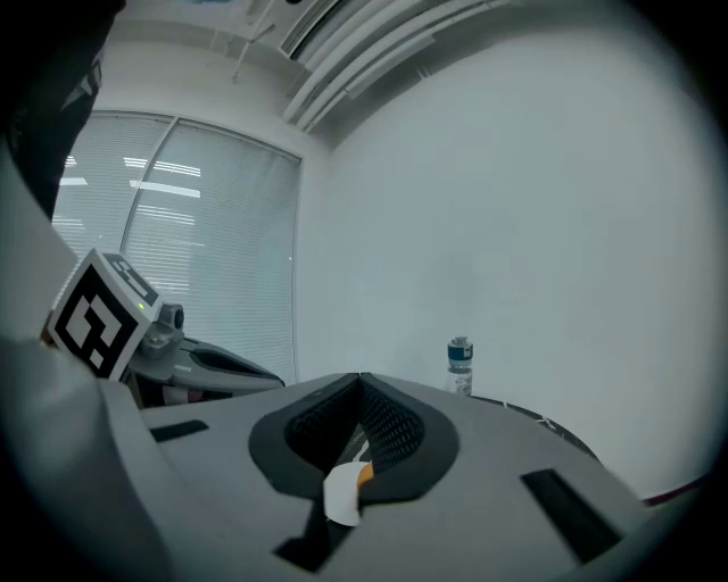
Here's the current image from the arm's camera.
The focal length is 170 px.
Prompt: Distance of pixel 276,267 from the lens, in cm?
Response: 112 cm

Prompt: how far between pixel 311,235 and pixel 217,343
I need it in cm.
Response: 98 cm

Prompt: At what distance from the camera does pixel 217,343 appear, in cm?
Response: 82 cm

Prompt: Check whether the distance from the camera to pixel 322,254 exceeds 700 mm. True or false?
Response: true

